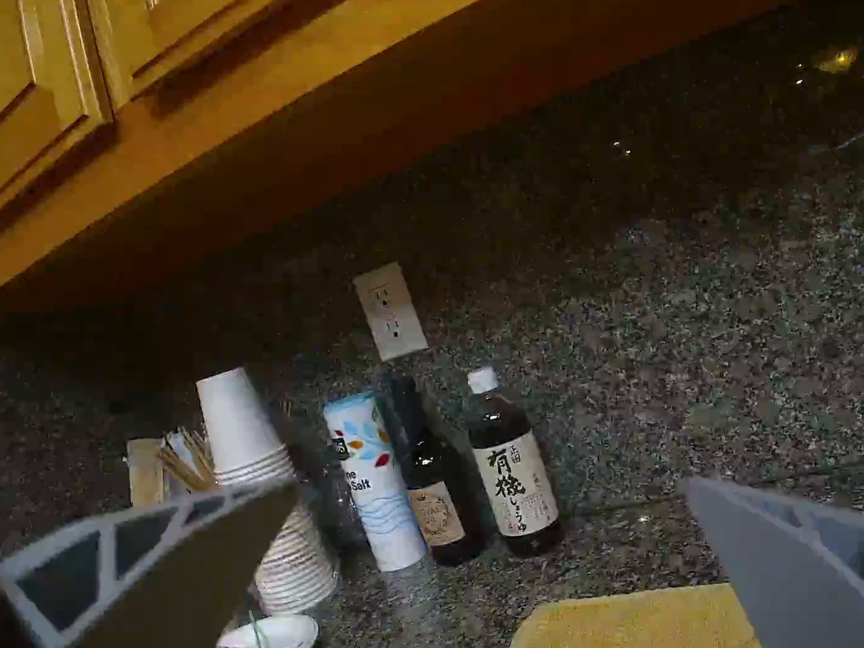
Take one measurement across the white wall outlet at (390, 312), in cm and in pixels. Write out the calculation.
Actual span ≈ 11.0 cm
Opposite edges: (375, 269), (405, 353)
Span in pixels = √((405 - 375)² + (353 - 269)²) = 89 px
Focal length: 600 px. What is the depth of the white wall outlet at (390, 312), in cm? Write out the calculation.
Depth = focal length × actual span / span in pixels = 600 × 11.0 / 89 = 74.2 cm
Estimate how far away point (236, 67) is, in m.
0.43
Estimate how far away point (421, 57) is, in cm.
41.9
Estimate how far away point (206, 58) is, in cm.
43.8
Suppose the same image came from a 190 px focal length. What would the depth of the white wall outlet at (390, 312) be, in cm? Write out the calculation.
Depth = focal length × actual span / span in pixels = 190 × 11.0 / 89 = 23.5 cm
